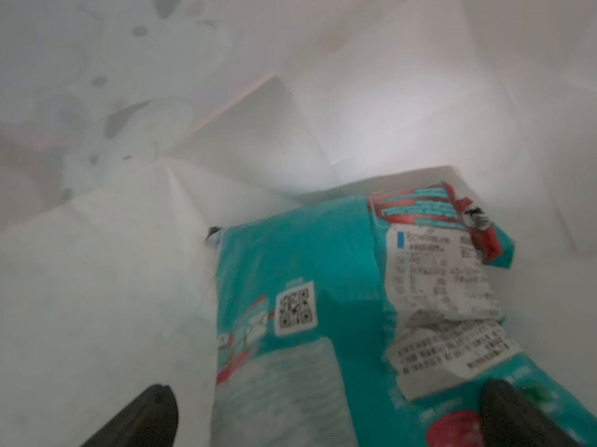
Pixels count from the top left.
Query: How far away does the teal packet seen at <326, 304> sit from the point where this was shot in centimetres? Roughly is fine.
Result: 11
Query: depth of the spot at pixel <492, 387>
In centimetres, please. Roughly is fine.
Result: 9
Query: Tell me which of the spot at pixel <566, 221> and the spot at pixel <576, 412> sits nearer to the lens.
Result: spot at pixel <576, 412>
